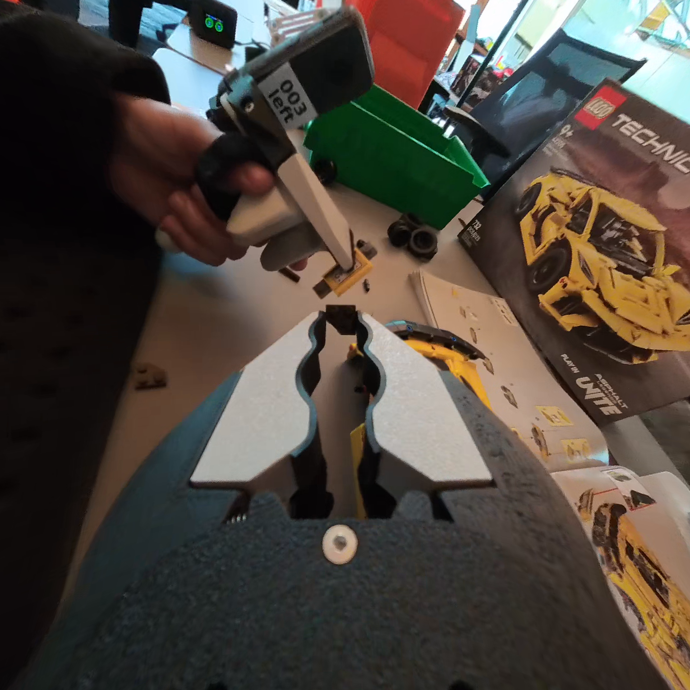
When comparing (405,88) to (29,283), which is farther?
(405,88)

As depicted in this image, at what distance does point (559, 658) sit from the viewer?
0.038 m

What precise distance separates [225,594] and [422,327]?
229 mm

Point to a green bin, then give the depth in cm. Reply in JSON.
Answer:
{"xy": [392, 160], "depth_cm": 43.5}

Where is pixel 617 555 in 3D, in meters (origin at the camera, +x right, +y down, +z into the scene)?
(0.239, 0.184, 0.254)

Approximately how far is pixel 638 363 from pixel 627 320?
0.054 meters

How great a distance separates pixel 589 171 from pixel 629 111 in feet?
0.222

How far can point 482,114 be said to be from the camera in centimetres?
112.5

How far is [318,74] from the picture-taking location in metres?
0.201

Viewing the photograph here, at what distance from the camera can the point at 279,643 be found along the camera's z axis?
4.0 centimetres

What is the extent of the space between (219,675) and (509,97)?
1544mm

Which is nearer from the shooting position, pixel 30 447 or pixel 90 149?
pixel 30 447

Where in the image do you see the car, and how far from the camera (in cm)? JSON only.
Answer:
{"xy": [440, 349], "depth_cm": 24.7}

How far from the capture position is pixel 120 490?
146 millimetres

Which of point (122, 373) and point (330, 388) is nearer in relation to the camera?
point (122, 373)

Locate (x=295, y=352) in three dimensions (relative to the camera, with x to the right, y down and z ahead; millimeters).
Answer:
(-18, 3, 104)

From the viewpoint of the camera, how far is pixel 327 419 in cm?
22.0

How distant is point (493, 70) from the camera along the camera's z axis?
2.640 metres

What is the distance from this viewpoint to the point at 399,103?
1.766 ft
